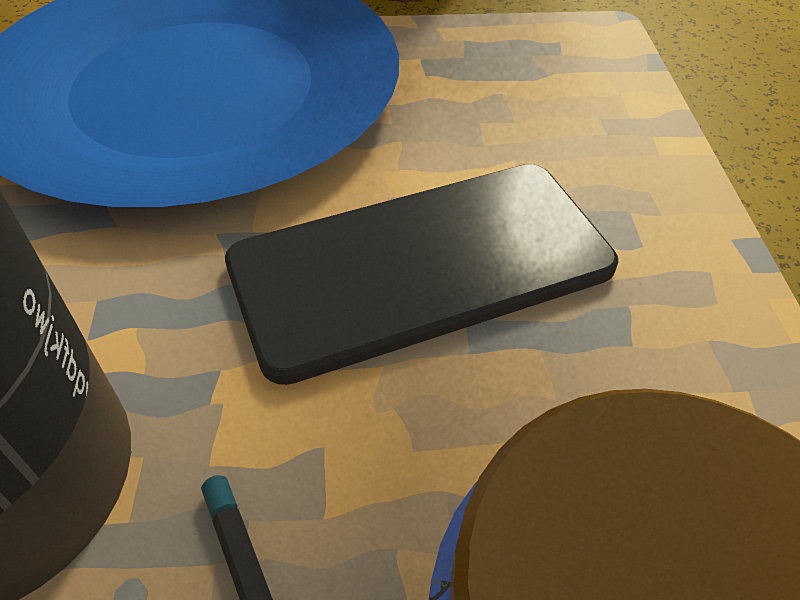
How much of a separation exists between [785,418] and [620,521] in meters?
0.152

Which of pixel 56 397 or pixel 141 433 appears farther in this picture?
pixel 141 433

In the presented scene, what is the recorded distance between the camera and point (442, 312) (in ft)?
0.808

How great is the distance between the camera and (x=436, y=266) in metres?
0.261

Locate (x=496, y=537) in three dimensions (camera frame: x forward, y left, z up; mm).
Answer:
(107, -15, -37)

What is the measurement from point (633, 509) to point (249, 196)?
0.744 ft

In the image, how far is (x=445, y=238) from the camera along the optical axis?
0.887 feet

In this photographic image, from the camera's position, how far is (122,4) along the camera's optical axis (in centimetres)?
38.0

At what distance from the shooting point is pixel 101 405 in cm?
19.7

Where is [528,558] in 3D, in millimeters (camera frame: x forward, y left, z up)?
(105, -20, -39)

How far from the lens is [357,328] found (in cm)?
24.1

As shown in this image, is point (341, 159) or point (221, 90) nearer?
point (341, 159)

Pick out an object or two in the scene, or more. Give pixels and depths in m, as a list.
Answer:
- plate (186, 95): 0.338 m

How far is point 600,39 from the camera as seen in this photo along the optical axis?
38.2 centimetres

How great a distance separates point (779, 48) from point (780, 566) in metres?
0.361

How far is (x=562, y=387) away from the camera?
236 mm

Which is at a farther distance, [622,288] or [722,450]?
[622,288]
